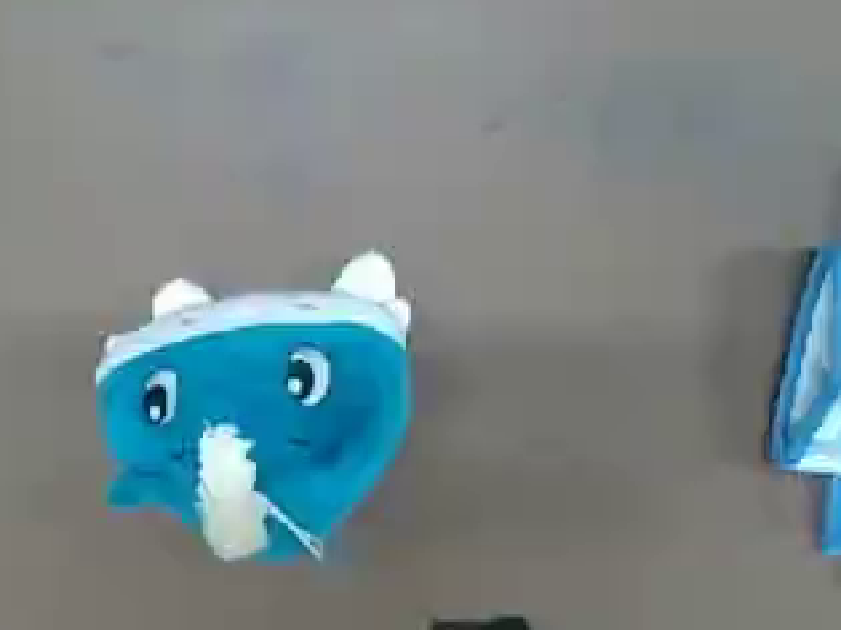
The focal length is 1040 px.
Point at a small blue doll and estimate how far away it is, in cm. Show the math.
Pixel: (252, 409)
Edges: (105, 433), (410, 396)
Size in pixels = √((410 − 105)² + (433 − 396)²) = 307 px
True size ≈ 13.2 cm
Distance = focal length × true size ÷ size in pixels = 1040 × 13.2 ÷ 307 = 44.7 cm
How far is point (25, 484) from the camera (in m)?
0.61
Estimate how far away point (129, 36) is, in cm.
56.7
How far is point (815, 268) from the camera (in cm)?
56.5
